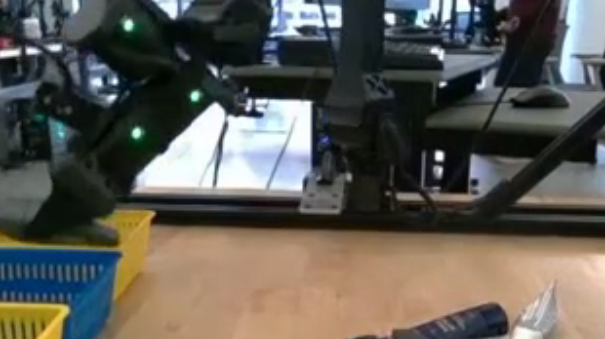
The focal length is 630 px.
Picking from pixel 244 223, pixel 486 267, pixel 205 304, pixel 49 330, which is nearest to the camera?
pixel 49 330

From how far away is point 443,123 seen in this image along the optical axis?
1234 mm

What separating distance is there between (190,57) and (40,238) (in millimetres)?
219

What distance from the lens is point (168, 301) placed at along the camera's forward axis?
58.3cm

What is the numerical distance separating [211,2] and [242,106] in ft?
0.315

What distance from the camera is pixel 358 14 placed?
27.98 inches

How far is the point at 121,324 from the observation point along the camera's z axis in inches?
21.03

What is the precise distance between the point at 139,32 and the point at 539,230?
51.8cm

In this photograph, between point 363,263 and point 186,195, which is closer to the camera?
point 363,263

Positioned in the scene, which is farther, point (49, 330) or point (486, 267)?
point (486, 267)

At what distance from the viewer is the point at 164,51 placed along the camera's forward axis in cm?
54.8

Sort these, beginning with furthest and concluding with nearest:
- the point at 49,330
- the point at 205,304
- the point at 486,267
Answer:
the point at 486,267, the point at 205,304, the point at 49,330

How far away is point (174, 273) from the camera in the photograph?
0.648 metres

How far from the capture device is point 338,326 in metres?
0.531

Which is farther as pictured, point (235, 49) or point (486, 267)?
point (486, 267)

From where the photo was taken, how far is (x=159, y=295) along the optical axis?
0.593m

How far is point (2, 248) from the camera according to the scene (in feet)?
1.780

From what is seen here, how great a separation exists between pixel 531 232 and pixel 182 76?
46.4cm

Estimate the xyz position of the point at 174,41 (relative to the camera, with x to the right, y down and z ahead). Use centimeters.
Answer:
(-10.9, -10.8, 56.1)

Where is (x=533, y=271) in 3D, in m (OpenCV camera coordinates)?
(0.243, 0.108, 0.649)

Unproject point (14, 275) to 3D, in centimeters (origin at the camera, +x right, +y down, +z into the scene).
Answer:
(-24.9, 9.3, 54.5)

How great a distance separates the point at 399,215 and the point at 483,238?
0.345 feet

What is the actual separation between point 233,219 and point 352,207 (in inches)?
5.92
